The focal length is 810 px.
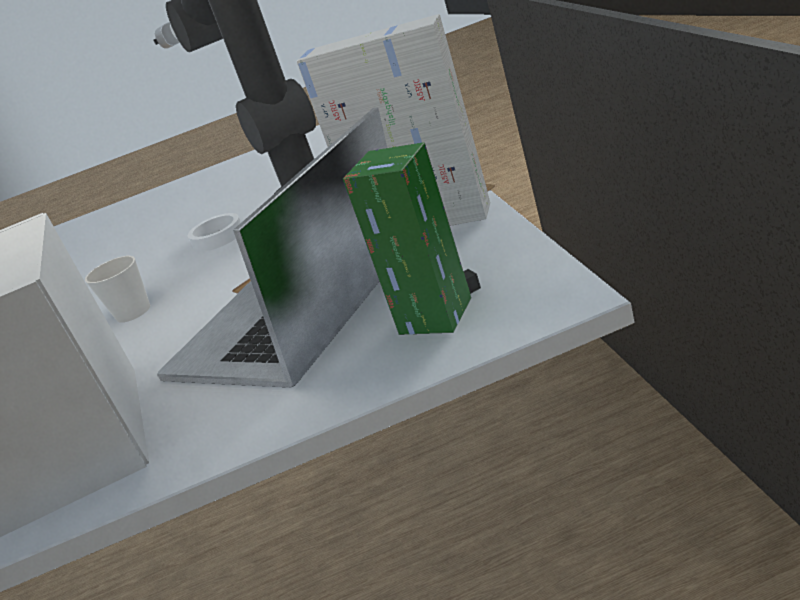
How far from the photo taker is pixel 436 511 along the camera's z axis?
168.6 cm

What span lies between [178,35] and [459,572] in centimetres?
113.2

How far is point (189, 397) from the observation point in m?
0.982

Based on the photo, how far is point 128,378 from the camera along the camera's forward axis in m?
1.009

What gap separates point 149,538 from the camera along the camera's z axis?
189.0 centimetres

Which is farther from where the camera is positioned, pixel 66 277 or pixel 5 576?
pixel 66 277

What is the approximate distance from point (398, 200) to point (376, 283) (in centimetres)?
24.8

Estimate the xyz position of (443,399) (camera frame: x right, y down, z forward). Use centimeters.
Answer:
(4.7, 10.7, 86.4)

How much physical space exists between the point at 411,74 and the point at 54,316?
0.550m

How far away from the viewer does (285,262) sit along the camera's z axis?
89.4 centimetres

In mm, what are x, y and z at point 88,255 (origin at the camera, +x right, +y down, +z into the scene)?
(-602, -86, 1559)

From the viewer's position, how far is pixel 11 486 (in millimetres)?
835

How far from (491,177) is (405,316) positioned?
228.1cm

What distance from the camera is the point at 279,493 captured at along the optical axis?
188.8 centimetres

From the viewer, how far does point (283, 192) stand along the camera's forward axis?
0.881m

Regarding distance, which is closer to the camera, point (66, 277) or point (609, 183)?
point (66, 277)

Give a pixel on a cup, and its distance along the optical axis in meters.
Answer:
(120,288), 1.199 meters

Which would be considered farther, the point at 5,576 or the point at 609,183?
the point at 609,183
